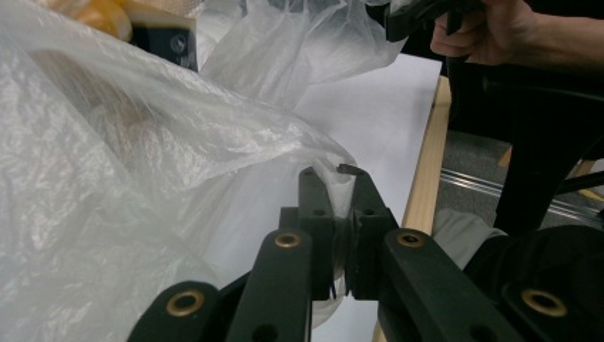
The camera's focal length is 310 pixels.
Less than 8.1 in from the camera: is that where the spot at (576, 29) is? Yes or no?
No.

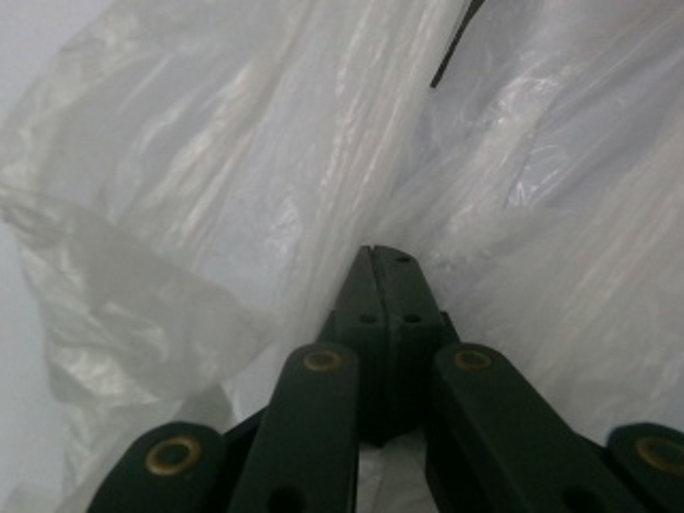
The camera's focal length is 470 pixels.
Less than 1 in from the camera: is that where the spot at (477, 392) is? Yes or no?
No.

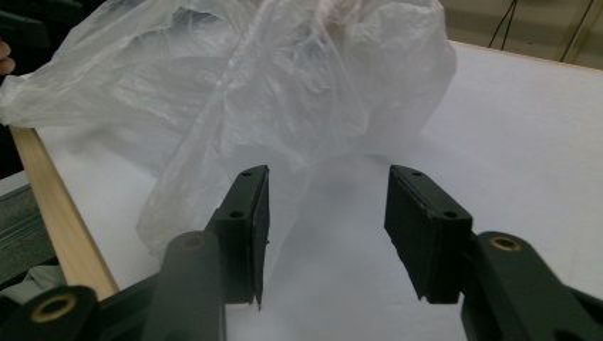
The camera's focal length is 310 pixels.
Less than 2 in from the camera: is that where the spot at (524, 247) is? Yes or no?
No.

